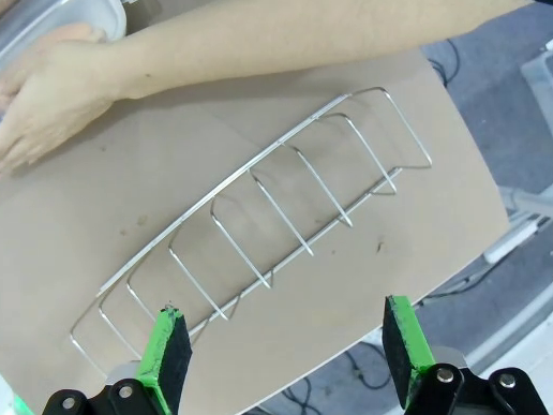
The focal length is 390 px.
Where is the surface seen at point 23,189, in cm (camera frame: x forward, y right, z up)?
(34.9, -26.6, 2.2)

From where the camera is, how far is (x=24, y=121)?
25.1 centimetres

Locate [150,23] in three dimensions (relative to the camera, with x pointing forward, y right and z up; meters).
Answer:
(0.342, -0.125, 0.182)

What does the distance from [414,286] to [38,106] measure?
0.362 metres

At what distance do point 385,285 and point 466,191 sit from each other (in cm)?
12.3

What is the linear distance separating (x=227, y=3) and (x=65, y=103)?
13.6 centimetres

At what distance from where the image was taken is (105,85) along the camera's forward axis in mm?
246

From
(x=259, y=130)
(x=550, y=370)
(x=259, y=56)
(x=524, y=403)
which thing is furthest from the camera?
(x=550, y=370)

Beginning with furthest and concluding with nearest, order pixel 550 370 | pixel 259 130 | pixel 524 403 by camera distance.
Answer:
pixel 550 370 > pixel 259 130 > pixel 524 403

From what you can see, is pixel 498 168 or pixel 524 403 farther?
pixel 498 168

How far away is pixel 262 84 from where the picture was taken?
34.6 centimetres

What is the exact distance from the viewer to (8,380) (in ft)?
1.163

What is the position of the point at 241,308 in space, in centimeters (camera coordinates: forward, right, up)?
(35.4, -3.3, -9.3)

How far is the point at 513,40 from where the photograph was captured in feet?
3.660

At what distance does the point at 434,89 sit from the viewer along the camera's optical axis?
346 mm

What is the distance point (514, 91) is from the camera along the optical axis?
1.120 m

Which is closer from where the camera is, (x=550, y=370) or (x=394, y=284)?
(x=394, y=284)

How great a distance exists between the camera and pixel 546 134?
3.697 feet

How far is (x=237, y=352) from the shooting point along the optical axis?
35.5cm

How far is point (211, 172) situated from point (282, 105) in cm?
8.8

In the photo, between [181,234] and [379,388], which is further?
[379,388]

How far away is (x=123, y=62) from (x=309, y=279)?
24.0 cm

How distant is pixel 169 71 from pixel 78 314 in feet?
0.863
